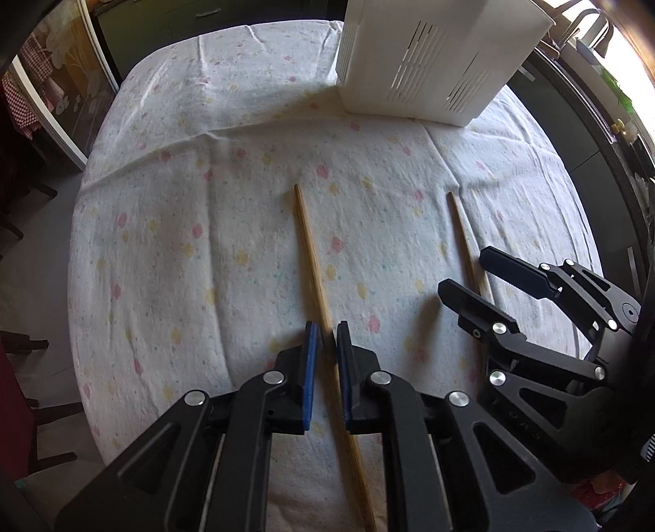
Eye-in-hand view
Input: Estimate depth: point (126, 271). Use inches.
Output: Approximately 4.8 inches.
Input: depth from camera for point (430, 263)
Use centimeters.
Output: Approximately 15.0 centimeters.
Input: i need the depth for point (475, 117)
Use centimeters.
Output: Approximately 17.8 centimeters.
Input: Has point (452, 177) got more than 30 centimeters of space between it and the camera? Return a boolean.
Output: False
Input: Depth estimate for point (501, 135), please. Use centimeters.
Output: Approximately 20.5 centimeters.
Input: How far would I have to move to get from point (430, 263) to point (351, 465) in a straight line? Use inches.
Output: Approximately 5.2 inches.
